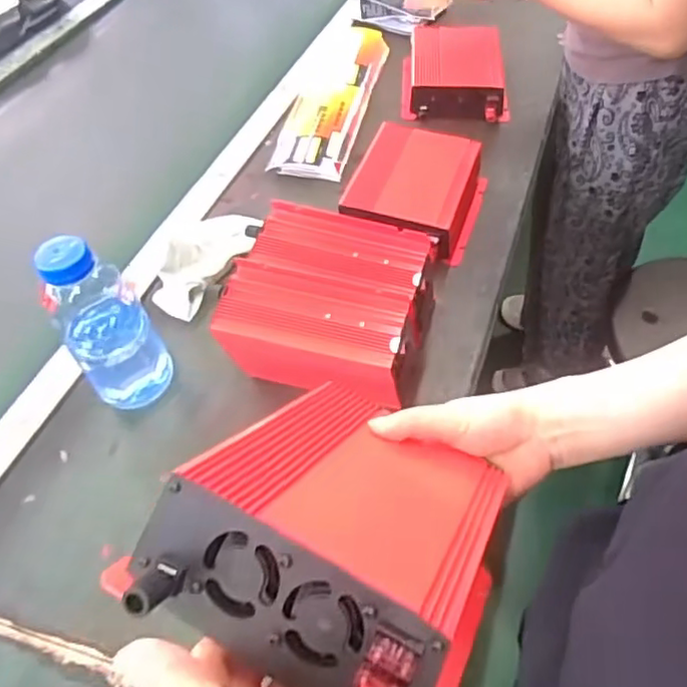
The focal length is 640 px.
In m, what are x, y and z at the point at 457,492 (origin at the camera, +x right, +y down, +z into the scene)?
(0.075, 0.092, 0.427)

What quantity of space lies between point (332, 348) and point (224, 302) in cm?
10.6

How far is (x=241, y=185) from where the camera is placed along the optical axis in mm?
844

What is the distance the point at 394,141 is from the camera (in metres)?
0.80

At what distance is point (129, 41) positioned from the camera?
1121 millimetres

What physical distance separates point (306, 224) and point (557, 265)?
56.3cm

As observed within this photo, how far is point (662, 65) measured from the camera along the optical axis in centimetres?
68.1

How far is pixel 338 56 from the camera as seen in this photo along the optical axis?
39.13 inches

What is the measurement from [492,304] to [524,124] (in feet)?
1.05

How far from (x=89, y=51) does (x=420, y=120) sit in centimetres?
58.2

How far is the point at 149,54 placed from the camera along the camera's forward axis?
3.767 feet

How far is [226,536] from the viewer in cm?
31.6

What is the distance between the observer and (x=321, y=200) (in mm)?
875

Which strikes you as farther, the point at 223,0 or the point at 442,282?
the point at 223,0

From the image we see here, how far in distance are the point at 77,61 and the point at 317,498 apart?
0.97m

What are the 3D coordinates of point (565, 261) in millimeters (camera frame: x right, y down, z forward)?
(368, -135, 1019)

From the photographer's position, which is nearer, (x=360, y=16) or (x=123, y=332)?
(x=123, y=332)

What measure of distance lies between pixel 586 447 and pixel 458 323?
32.5 cm

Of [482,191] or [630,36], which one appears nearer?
[630,36]

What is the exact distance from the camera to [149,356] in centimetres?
67.5

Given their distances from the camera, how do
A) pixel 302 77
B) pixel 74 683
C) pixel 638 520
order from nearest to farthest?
pixel 638 520 < pixel 74 683 < pixel 302 77

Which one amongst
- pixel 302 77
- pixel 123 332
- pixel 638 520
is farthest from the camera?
pixel 302 77

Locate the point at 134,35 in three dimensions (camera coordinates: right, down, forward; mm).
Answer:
(-361, -540, 1126)
